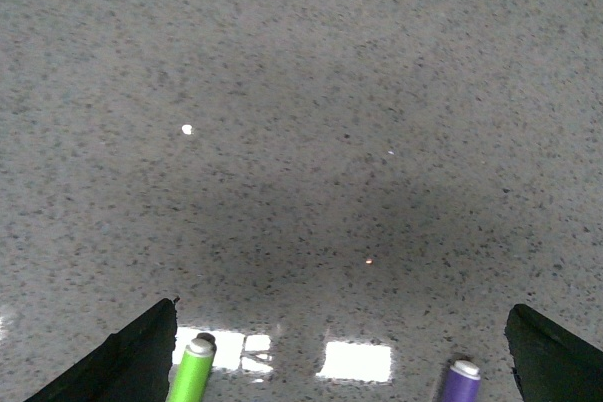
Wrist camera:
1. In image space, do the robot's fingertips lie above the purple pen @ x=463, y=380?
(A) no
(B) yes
(B)
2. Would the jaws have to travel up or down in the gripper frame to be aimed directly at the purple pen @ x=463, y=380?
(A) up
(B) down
(B)
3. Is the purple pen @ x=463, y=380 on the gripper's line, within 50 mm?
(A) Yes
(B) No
(B)
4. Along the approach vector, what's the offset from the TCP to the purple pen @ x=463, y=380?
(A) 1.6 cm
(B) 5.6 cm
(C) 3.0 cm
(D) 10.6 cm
(B)
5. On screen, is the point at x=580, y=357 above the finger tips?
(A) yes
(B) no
(B)
